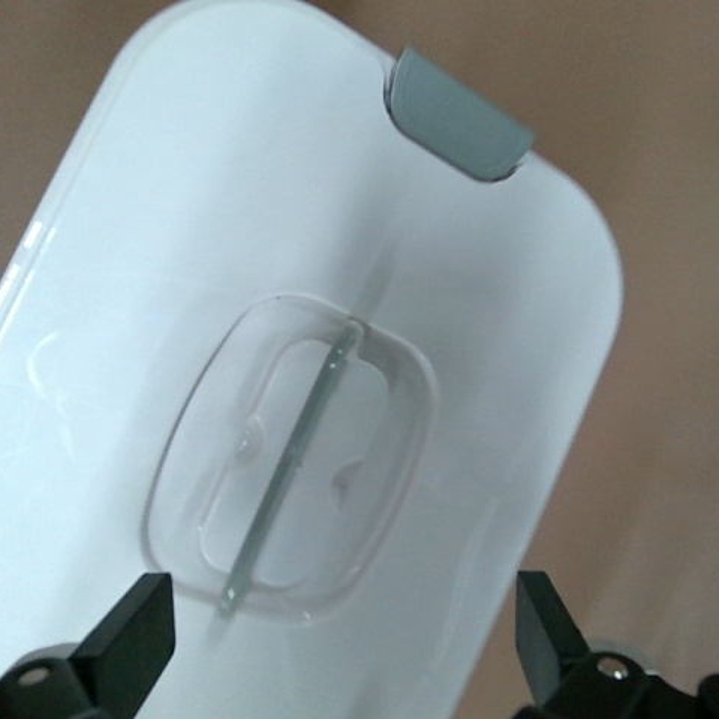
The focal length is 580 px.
Query: How far are you from the glossy white lid located at (274,270)? Measure from the fingertips.
Result: 0.13 m
